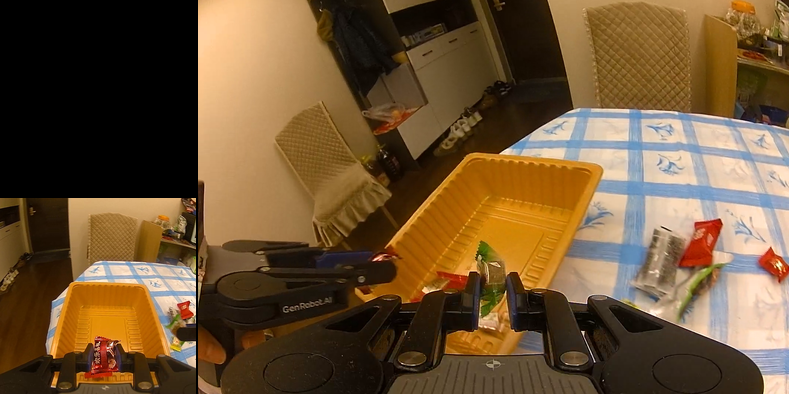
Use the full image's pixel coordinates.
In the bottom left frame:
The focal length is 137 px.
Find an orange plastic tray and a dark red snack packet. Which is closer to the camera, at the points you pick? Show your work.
Orange plastic tray: at (154, 314), depth ≈ 29.4 cm
Dark red snack packet: at (104, 355), depth ≈ 14.7 cm
Depths: 14.7 < 29.4
Closer: dark red snack packet
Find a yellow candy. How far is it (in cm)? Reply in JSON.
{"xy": [177, 345], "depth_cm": 30.1}
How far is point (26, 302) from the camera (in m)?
1.493
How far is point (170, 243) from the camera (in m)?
1.309
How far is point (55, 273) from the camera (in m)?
1.969
